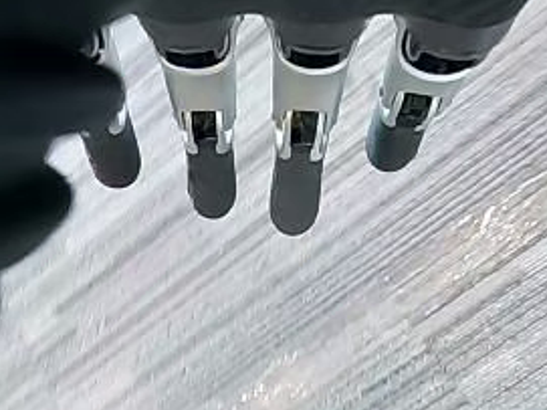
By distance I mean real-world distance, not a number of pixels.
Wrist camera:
What distance separates the point at (x=126, y=374) from the point at (x=400, y=215)? Answer: About 13.1 inches.
Estimate how far from the lens the point at (x=126, y=374) is. Answer: About 25.3 inches.
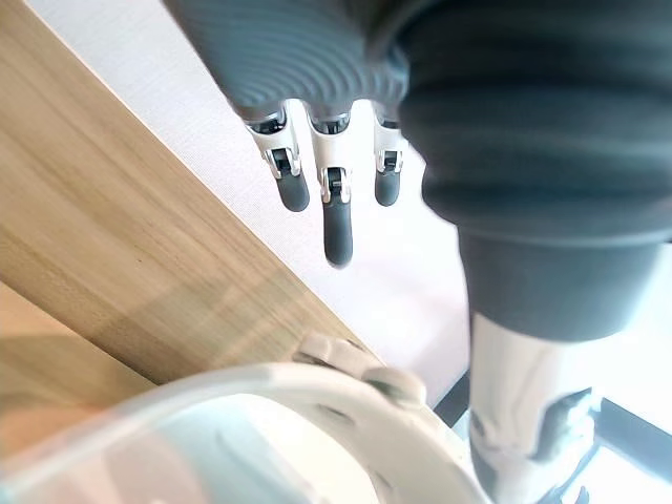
What distance separates the point at (x=47, y=374) from the point at (x=134, y=256)? Answer: About 1.4 inches.
Estimate how far from the lens the point at (x=134, y=256) is. Answer: About 3.4 inches.
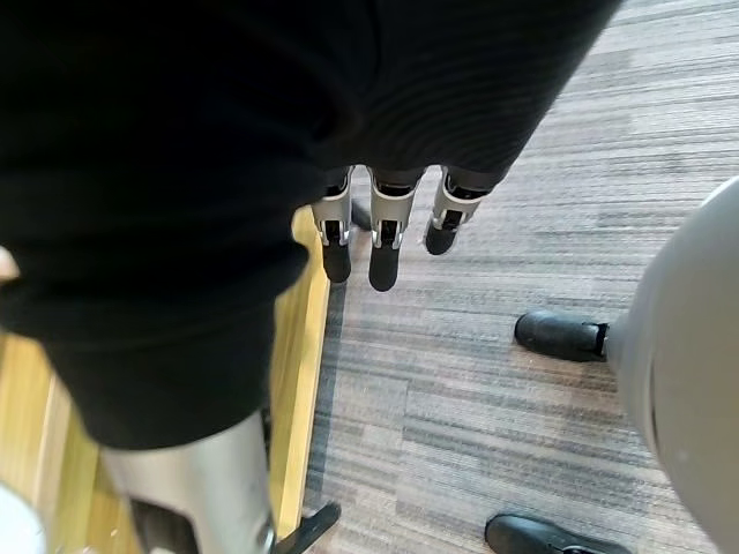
What distance separates the point at (x=714, y=365) from the point at (x=405, y=391)? Answer: About 18.1 inches.
Estimate how far from the lens the point at (x=440, y=457) is. Answer: About 21.9 inches.
